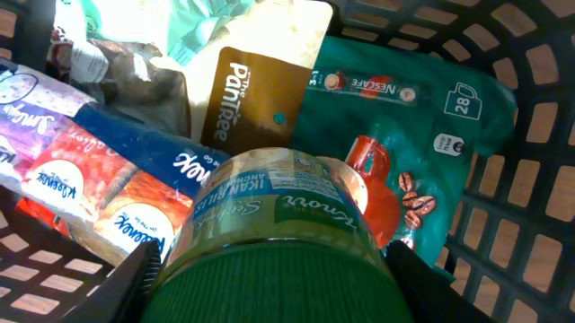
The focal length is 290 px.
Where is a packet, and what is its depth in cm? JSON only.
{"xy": [436, 117], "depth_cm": 14.7}
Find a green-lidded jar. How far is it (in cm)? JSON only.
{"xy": [276, 261], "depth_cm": 6.2}
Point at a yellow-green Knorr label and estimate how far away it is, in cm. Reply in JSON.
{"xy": [274, 196], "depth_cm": 8.0}
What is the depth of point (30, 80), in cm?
18.4
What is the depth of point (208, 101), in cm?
17.6
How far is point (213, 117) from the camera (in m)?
0.176
